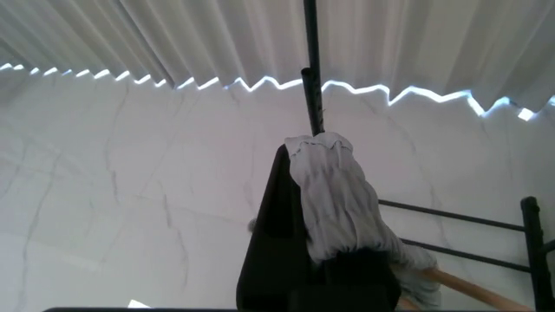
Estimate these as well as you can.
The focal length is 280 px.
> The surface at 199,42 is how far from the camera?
Close to 150.0 cm.
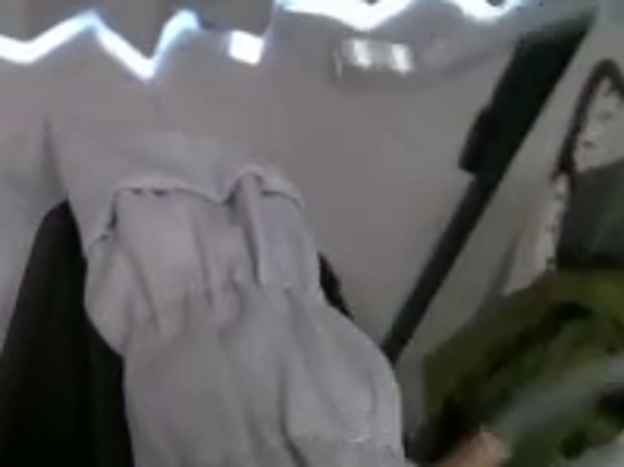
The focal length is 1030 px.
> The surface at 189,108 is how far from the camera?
Close to 156.9 cm.
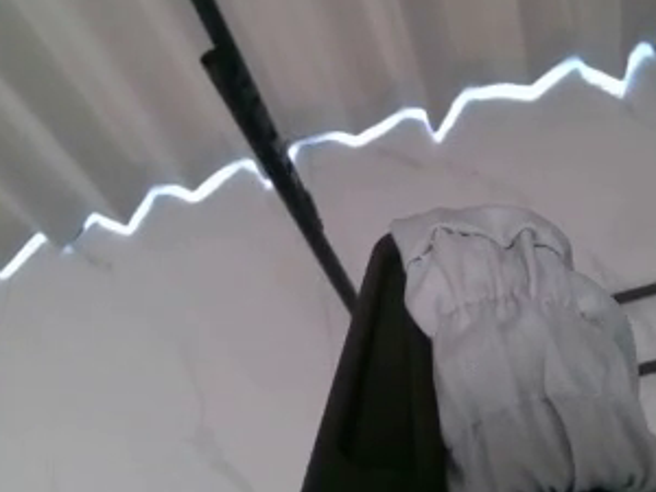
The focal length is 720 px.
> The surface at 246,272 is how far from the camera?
Close to 155.0 cm.
